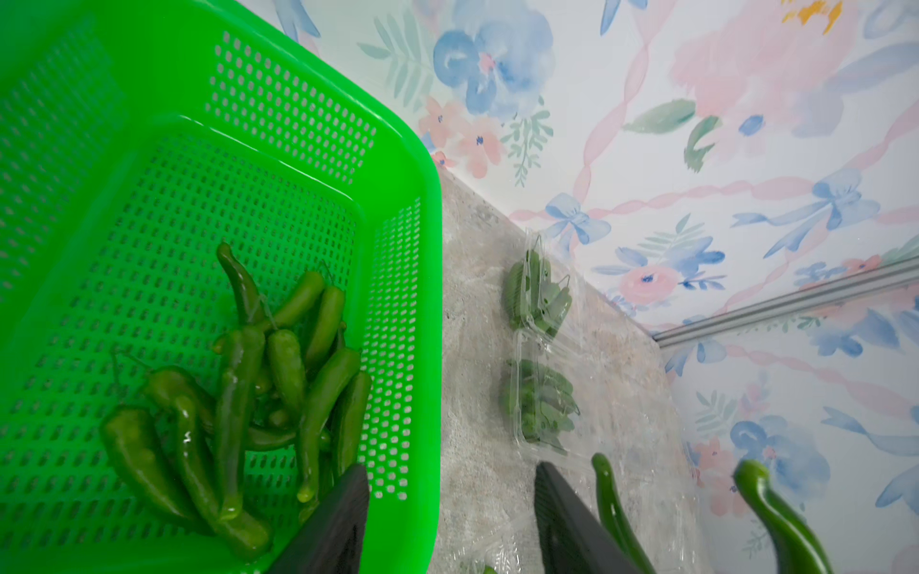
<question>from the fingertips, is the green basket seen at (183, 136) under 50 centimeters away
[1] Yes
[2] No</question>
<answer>1</answer>
